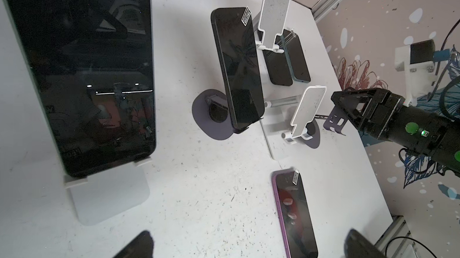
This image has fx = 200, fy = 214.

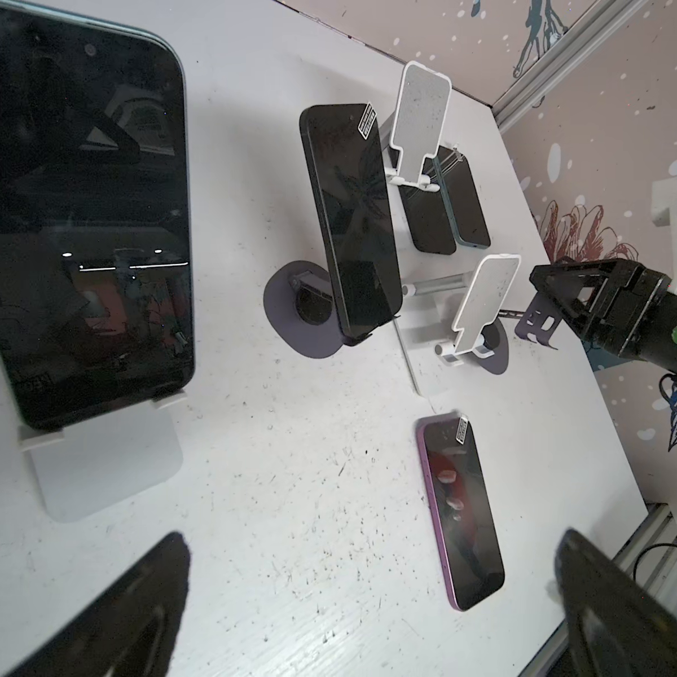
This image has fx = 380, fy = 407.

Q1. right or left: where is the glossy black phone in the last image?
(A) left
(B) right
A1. (A)

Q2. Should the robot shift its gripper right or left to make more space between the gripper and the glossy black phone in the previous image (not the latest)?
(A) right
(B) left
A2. (A)

